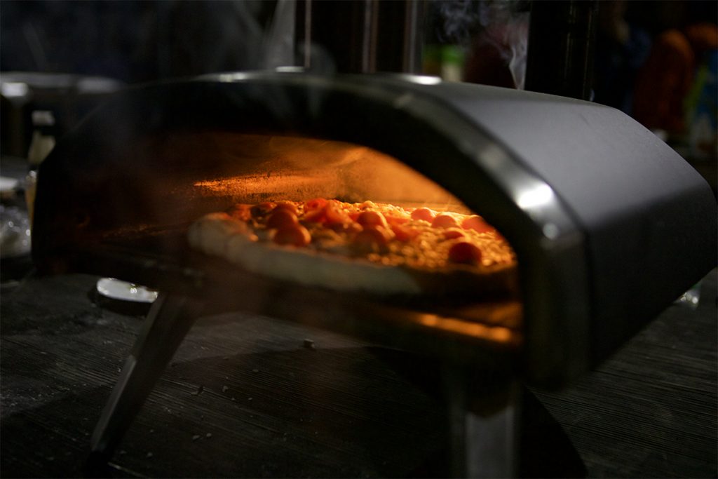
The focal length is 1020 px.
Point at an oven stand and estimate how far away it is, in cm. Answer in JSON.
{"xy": [141, 372], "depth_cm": 89.9}
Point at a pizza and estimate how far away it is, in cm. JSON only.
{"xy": [360, 247], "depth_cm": 81.9}
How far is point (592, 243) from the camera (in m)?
0.732
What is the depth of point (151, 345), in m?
0.902
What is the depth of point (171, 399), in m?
1.008
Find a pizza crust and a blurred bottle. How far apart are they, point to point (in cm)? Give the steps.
Pizza crust: at (336, 264), depth ≈ 77.4 cm
Blurred bottle: at (38, 153), depth ≈ 143.7 cm
Gap across the image ≈ 45.8 cm
Depth gap = 143.7 - 77.4 = 66.3 cm
Straight-line distance = √(gap across the image² + depth gap²) = √(45.8² + 66.3²) = 80.6 cm
